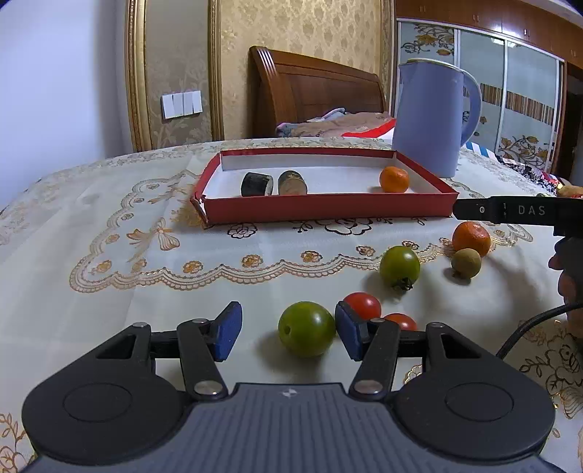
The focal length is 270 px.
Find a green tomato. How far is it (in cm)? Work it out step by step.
Location: (306, 328)
Endpoints: (280, 316), (332, 342)
Size in the image = √((332 - 280)² + (342 - 316)²) = 58 px
Actual size ≈ 3.3 cm
Distance from the camera = focal length × actual size / size in the image = 270 × 3.3 / 58 = 15.4 cm
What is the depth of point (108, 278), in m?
0.21
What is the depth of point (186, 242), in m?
0.26
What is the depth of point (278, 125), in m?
1.20
